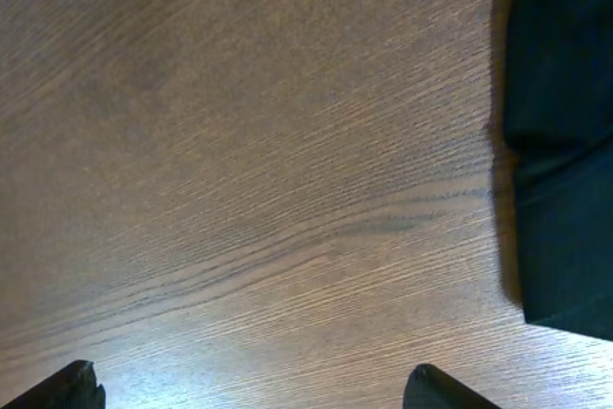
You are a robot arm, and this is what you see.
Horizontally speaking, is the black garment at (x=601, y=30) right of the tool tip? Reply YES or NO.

YES.

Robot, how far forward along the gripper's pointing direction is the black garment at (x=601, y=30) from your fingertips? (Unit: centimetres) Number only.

13.9

